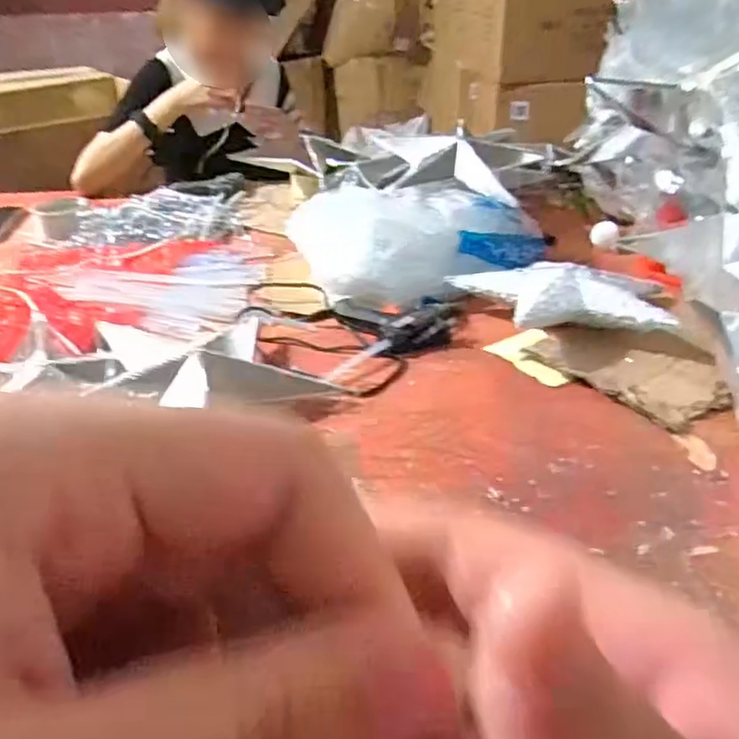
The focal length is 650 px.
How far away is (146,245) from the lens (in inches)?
36.33

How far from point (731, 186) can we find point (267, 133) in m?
0.865

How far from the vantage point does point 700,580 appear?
1.414ft

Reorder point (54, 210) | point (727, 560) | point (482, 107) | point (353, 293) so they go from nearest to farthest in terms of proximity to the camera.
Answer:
point (727, 560)
point (353, 293)
point (54, 210)
point (482, 107)

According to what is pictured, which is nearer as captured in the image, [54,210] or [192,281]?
[192,281]

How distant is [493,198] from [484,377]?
293 millimetres

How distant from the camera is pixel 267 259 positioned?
0.906 metres

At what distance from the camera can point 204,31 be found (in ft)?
3.682

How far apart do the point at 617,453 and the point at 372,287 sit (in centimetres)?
33.6

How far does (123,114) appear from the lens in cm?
121.2

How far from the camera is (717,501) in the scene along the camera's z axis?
0.492 meters

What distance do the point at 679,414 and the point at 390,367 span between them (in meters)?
0.273

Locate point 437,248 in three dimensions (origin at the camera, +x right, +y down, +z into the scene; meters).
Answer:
(0.080, -0.143, 0.762)

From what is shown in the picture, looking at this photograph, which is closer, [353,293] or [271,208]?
[353,293]

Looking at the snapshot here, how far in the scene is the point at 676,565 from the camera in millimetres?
444

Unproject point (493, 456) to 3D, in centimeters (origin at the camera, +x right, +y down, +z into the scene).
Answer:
(10.5, 7.3, 54.8)

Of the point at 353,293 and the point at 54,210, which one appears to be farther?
the point at 54,210

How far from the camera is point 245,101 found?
1270mm

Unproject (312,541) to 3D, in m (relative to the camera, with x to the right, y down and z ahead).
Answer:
(-0.008, 0.025, 0.095)

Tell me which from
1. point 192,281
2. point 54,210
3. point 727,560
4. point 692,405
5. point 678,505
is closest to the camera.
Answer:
point 727,560

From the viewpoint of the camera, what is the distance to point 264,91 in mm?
1306

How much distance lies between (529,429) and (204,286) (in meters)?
0.482

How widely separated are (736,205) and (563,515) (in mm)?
278
